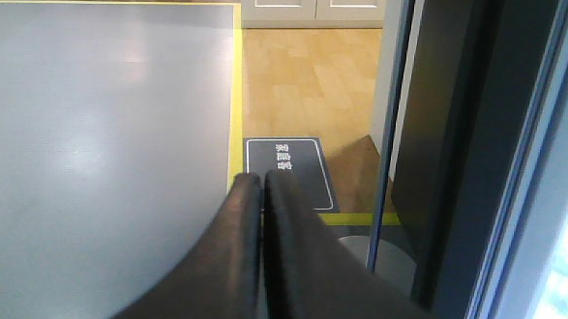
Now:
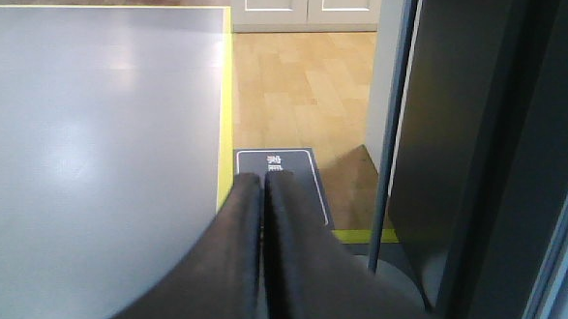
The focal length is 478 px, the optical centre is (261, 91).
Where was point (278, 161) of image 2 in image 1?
[286, 150]
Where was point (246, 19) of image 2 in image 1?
[255, 15]
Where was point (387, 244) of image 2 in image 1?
[388, 226]
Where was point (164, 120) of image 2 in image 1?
[177, 110]
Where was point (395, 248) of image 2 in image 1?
[395, 230]
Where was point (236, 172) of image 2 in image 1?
[245, 160]
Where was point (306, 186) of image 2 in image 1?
[312, 172]
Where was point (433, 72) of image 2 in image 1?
[433, 60]
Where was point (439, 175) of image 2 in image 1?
[438, 157]
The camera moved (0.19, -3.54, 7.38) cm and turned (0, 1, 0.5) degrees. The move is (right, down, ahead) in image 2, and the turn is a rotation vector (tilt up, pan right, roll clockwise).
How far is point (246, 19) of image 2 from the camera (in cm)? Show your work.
Same point in image 1: (255, 15)
Lens distortion: small
Without the rotation = (255, 15) rotated by (0, -1, -0.5) degrees = (246, 15)
Disparity in y = 15 - 19 = -4 px, too small to triangulate
Estimated depth ≈ 305.7 cm
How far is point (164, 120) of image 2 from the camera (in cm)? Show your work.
Same point in image 1: (177, 110)
Lens distortion: small
Without the rotation = (177, 110) rotated by (0, -1, -0.5) degrees = (169, 111)
Disparity in y = 111 - 120 = -9 px, too small to triangulate
Estimated depth ≈ 205.0 cm
